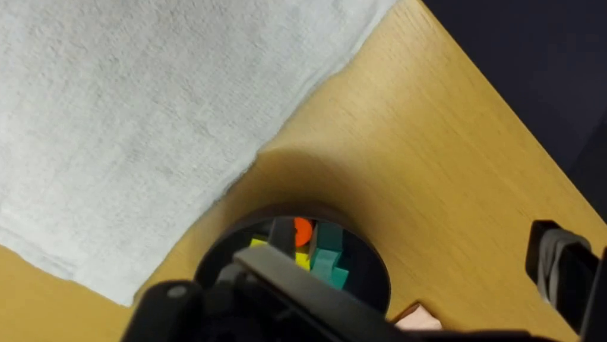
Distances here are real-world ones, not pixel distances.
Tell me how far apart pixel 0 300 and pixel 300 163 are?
1.137 feet

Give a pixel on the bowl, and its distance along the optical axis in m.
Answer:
(373, 280), 0.403 m

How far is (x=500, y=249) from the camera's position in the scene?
0.432m

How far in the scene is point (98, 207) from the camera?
417 mm

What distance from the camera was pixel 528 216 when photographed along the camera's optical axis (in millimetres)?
414

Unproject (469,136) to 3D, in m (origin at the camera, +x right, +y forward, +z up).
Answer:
(0.148, 0.379, 0.031)

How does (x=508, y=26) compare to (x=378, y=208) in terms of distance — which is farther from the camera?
(x=508, y=26)

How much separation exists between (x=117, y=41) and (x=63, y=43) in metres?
0.041

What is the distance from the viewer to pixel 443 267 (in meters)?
0.442

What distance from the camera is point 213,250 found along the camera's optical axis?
369 mm

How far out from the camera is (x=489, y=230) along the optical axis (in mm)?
422

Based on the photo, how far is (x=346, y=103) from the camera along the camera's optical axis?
37.0cm

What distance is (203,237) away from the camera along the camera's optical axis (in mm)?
431

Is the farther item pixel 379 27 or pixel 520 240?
pixel 520 240

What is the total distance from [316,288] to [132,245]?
0.379m

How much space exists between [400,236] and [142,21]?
0.295 m

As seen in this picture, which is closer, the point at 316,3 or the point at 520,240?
the point at 316,3

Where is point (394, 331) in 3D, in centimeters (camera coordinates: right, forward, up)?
(1.8, 8.4, -3.2)
